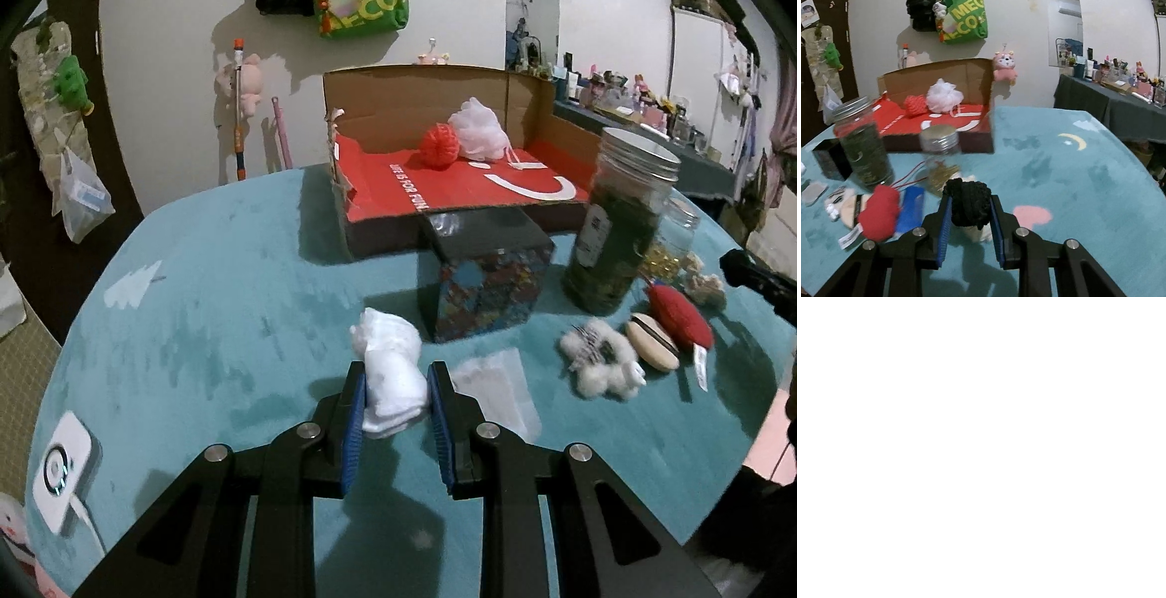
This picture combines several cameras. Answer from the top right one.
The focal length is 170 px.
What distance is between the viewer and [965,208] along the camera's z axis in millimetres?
101

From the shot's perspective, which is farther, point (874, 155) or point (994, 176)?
point (994, 176)

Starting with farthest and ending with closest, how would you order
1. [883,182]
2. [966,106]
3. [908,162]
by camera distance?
[966,106] → [908,162] → [883,182]

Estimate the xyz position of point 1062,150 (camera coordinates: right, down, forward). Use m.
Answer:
(0.140, 0.002, 0.279)

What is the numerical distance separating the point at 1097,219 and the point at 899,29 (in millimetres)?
1585

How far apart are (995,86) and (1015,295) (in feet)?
4.220

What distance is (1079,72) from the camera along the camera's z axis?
948 millimetres

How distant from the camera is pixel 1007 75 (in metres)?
1.106

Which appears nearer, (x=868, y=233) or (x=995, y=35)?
(x=868, y=233)

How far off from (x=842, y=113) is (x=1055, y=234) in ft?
0.864

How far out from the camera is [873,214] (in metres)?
0.134

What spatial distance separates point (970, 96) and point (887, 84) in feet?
0.925

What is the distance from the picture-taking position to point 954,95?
438 mm

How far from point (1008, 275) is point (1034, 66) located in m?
1.296

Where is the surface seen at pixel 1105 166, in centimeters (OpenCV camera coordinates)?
(20.6, 2.7, 23.1)

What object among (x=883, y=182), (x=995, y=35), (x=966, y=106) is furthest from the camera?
(x=995, y=35)

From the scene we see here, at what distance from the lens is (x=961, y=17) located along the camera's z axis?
84.3 cm

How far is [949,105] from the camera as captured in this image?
43.0 centimetres

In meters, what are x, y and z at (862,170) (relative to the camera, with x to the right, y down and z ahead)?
(-0.155, 0.026, 0.177)

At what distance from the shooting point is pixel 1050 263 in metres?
0.061

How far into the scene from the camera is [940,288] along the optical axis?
0.101 m

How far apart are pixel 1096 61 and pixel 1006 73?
0.719 m

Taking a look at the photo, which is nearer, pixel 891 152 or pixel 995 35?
pixel 891 152
